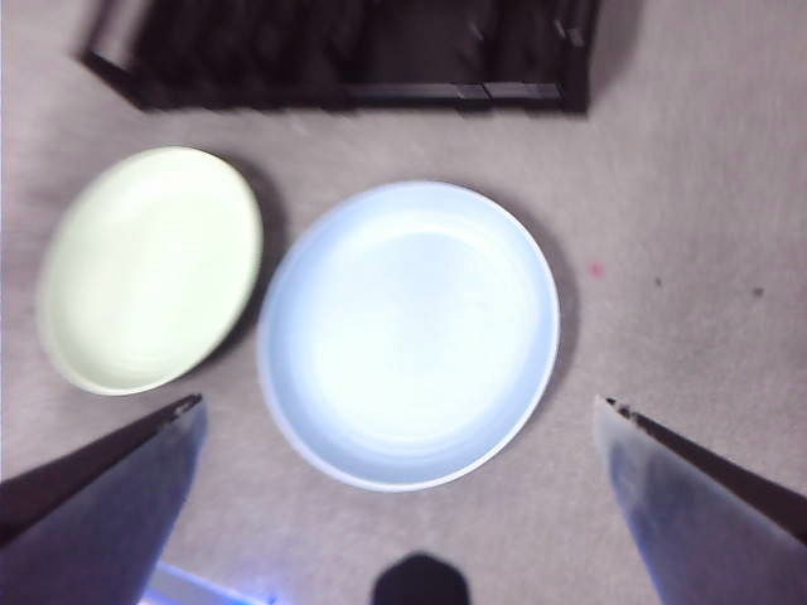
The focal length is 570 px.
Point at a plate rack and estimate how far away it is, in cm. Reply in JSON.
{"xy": [347, 52], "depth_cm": 44.9}
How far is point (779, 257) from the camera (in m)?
0.327
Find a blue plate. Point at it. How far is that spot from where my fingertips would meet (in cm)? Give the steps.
Where the fingertips would meet: pixel (413, 410), depth ≈ 13.4 cm
Blue plate: pixel (406, 330), depth ≈ 38.4 cm
Forward = object depth - fingertip depth = 38.4 - 13.4 = 25.0 cm
Right of the fingertips ≈ -0.5 cm
Down from the fingertips ≈ -0.6 cm
Straight-line distance = √(forward² + right² + down²) = √(25.0² + (-0.5)² + (-0.6)²) = 25.0 cm
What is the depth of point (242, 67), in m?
0.471
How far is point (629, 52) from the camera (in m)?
0.392
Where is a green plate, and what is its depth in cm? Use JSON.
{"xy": [149, 267], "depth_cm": 46.7}
